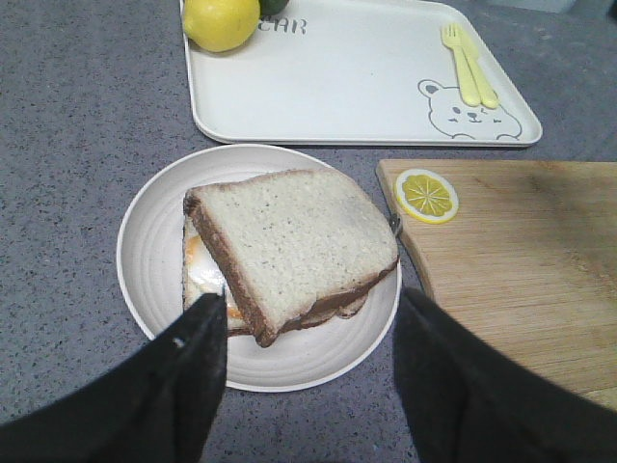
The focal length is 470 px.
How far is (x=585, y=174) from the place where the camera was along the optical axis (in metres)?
0.489

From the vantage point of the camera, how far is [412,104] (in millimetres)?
518

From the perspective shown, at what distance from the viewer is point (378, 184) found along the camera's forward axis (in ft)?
1.420

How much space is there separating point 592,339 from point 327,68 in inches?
14.11

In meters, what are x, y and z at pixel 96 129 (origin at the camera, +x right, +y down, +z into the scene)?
(-0.176, -0.066, 0.393)

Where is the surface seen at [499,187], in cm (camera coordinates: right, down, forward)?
(17.9, -2.1, 44.7)

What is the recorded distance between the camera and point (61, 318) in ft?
0.971

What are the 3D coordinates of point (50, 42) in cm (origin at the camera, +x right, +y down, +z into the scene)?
(-24.1, -15.5, 44.4)

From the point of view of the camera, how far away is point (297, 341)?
322 millimetres

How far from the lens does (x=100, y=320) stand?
0.301 m

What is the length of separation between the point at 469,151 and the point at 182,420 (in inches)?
18.07

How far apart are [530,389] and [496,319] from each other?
306 mm

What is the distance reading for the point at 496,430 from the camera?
0.071m

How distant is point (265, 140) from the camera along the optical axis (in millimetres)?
420

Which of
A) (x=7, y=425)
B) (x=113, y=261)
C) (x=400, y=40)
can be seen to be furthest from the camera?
(x=400, y=40)

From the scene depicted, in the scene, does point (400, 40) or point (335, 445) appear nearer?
point (335, 445)

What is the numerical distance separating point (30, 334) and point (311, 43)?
40.6cm

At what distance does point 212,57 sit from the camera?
0.482 m

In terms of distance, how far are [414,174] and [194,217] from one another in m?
0.209

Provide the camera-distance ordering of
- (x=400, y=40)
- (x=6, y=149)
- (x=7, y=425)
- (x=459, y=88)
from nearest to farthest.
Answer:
(x=7, y=425)
(x=6, y=149)
(x=459, y=88)
(x=400, y=40)

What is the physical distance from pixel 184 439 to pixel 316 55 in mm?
494

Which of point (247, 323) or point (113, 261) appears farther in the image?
point (113, 261)
